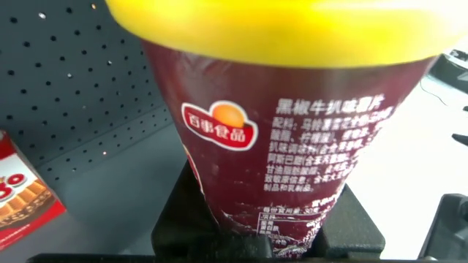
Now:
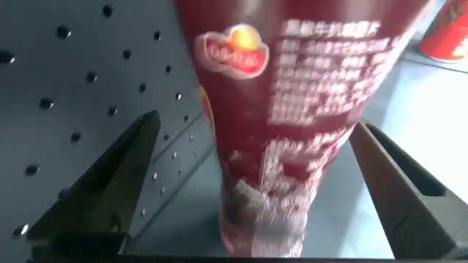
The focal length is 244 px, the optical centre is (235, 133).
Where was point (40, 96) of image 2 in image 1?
[145, 66]
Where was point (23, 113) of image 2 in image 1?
[139, 70]
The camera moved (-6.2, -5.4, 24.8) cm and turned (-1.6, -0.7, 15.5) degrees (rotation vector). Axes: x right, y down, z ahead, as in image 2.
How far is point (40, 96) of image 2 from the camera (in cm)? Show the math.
Match in image 1: (145, 66)
Lens distortion: small
Without the rotation = (145, 66) rotated by (1.6, 0.7, -15.5) degrees = (132, 85)
Parallax in x = 132 - 40 = 92 px
Pixels from centre = 132 - 235 = -103 px
Depth = (focal length * move right - pixels from centre * move ahead) / parallax = (244 * (-6.2) - (-103) * 24.8) / 92 = (-1512.8 - (-2554.4)) / 92 = 1041.6 / 92 = 11.3 cm
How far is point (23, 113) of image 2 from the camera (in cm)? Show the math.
Match in image 1: (139, 70)
Lens distortion: small
Without the rotation = (139, 70) rotated by (1.6, 0.7, -15.5) degrees = (128, 91)
Parallax in x = 128 - 23 = 105 px
Pixels from centre = 128 - 235 = -107 px
Depth = (focal length * move right - pixels from centre * move ahead) / parallax = (244 * (-6.2) - (-107) * 24.8) / 105 = (-1512.8 - (-2653.6)) / 105 = 1140.8 / 105 = 10.9 cm
